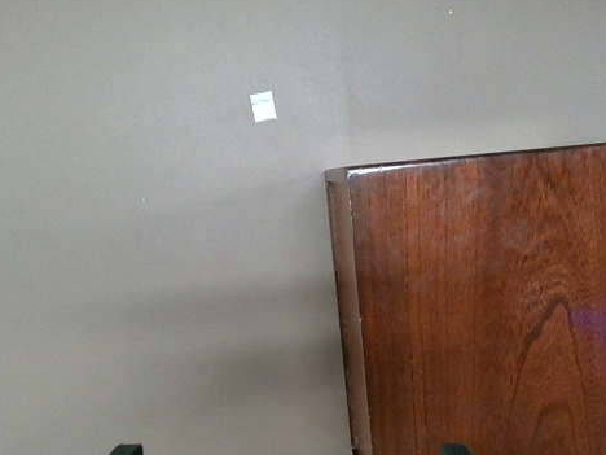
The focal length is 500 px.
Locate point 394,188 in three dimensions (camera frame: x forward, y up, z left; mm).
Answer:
(362, 28, -66)

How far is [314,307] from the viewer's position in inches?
22.87

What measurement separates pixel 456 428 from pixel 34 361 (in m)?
0.471

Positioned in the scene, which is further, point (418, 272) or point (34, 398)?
point (34, 398)

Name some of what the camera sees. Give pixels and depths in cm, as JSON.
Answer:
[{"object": "box", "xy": [513, 340], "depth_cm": 37.6}]

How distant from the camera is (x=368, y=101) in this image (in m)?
0.563

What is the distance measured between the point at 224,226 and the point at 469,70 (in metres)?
0.323

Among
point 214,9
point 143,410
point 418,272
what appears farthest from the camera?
point 143,410

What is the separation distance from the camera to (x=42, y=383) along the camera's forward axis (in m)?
0.577

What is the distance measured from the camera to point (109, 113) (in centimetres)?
55.3

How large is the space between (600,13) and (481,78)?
6.01 inches

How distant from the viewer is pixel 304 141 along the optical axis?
56.4 centimetres

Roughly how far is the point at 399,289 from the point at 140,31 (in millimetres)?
391

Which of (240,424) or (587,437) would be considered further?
(240,424)

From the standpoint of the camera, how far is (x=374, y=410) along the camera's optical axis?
1.237 feet

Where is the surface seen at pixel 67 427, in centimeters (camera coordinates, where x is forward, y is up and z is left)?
(58.2, -23.5, 27.7)

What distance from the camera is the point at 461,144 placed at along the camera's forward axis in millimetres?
571

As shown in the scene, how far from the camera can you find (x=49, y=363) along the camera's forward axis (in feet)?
1.887
